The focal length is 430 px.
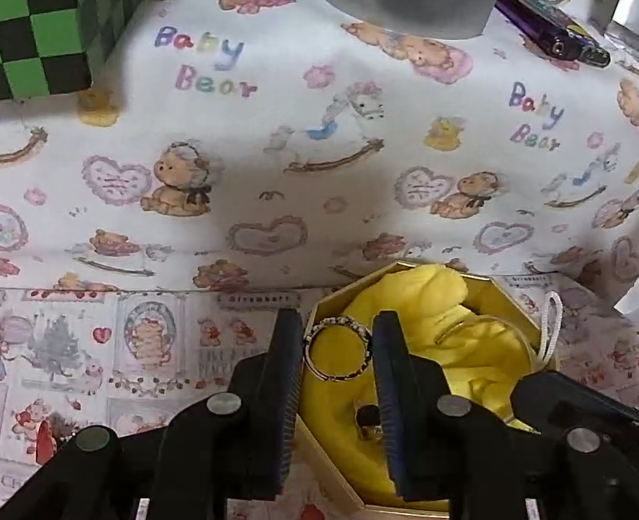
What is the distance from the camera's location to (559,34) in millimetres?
156

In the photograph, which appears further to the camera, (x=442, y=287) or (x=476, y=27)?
(x=442, y=287)

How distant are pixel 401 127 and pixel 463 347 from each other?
0.383 ft

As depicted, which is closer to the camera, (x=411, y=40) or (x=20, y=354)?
(x=411, y=40)

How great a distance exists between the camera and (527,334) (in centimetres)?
19.3

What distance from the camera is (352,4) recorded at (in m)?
0.144

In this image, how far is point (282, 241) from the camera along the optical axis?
0.656 ft

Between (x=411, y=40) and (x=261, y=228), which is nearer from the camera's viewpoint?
(x=411, y=40)

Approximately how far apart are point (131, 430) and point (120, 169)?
0.119 m

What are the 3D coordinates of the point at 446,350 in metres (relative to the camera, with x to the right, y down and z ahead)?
(0.064, 0.047, 0.209)

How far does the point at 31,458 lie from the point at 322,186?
19.0 centimetres

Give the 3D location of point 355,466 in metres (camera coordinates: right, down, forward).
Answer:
(0.013, 0.079, 0.152)

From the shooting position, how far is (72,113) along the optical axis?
5.03 inches

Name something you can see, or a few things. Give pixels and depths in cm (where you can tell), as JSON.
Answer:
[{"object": "gold octagonal box", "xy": [356, 498], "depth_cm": 13.8}, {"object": "beaded ring", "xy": [337, 350]}, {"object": "patterned cloth", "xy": [209, 136], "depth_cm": 14.8}]

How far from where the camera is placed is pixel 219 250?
0.650ft

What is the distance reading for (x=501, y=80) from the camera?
14.4cm

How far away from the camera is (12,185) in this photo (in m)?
0.146

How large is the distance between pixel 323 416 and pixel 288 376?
80mm
